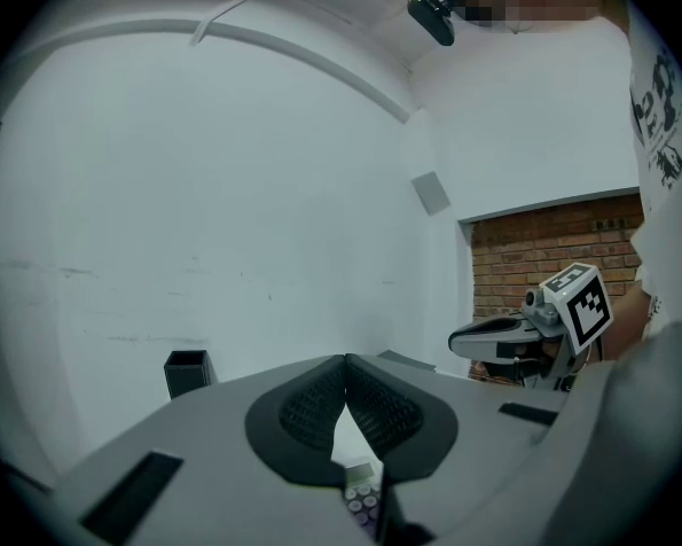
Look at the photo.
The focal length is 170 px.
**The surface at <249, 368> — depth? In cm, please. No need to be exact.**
~43 centimetres.

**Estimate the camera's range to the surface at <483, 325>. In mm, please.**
~190 millimetres.

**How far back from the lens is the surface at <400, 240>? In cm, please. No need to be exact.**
~81 centimetres.

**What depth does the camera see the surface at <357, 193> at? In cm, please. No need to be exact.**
~67 centimetres.

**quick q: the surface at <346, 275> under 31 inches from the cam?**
Yes.

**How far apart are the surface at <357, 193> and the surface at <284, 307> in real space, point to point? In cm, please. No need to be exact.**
~52 centimetres.

